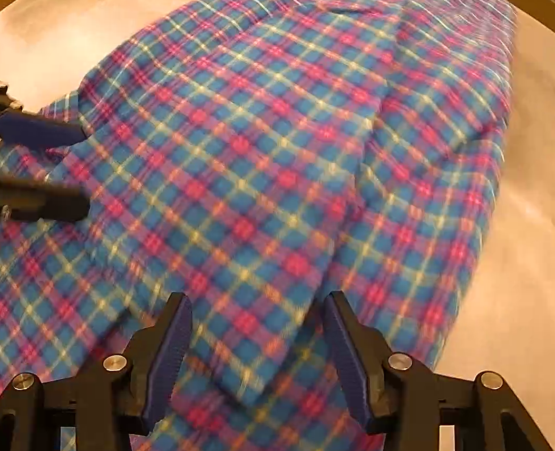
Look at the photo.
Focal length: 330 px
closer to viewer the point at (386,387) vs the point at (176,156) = point at (386,387)
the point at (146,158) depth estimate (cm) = 15
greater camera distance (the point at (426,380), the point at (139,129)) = point at (139,129)
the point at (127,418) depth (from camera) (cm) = 6
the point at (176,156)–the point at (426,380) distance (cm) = 13
